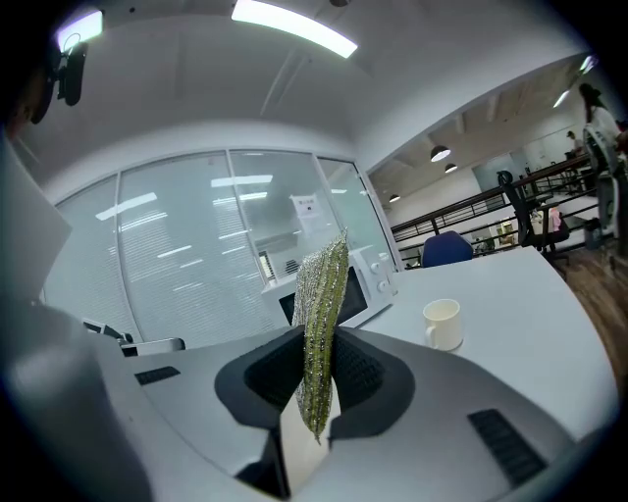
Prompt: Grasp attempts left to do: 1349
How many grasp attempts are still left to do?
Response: 1349 grasp attempts

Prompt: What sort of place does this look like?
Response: It looks like an indoor office or workspace with glass partitions and bright ceiling lights.

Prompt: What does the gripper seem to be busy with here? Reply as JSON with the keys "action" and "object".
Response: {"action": "holding", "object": "glittery green and silver pad"}

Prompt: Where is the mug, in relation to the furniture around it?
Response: The mug is on the white table.

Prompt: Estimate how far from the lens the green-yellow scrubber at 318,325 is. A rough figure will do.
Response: 4 inches.

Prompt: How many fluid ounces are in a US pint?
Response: 16 fluid ounces

